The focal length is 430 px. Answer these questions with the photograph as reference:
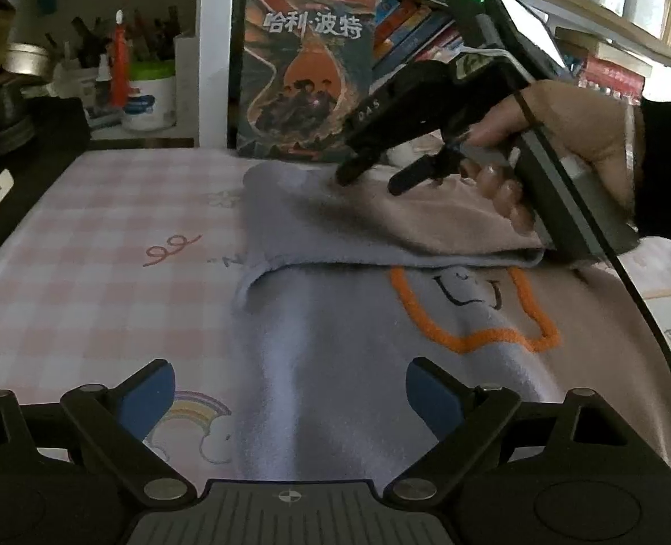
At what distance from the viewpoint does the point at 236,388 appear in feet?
0.799

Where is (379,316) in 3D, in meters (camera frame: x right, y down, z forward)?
(0.031, 0.032, 0.304)

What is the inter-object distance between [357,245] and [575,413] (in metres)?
0.280

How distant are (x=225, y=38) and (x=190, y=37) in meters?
0.089

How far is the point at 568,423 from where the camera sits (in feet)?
0.253

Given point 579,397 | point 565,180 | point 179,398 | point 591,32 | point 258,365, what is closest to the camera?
point 579,397

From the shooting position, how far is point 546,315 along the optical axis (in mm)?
337

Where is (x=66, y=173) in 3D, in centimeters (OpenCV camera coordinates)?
(-33.2, -12.3, 44.4)

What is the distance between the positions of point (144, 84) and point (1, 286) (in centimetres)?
38.8

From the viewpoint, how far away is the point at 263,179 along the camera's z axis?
1.333 feet

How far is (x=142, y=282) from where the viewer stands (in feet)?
1.006

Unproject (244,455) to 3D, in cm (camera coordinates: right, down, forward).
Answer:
(-4.5, 9.6, 20.3)

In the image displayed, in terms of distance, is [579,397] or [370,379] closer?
[579,397]

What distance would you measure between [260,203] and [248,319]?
0.432 feet

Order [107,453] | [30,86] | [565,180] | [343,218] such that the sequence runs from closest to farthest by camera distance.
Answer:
1. [107,453]
2. [565,180]
3. [343,218]
4. [30,86]

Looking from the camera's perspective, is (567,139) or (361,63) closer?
(567,139)

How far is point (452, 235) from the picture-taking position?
39.0 centimetres

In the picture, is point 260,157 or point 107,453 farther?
point 260,157

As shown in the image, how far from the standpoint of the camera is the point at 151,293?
0.980ft

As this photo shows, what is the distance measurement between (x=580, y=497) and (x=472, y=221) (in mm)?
380

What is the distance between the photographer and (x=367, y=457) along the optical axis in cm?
20.9

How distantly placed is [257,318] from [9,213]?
27.8cm

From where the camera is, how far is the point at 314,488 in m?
0.061
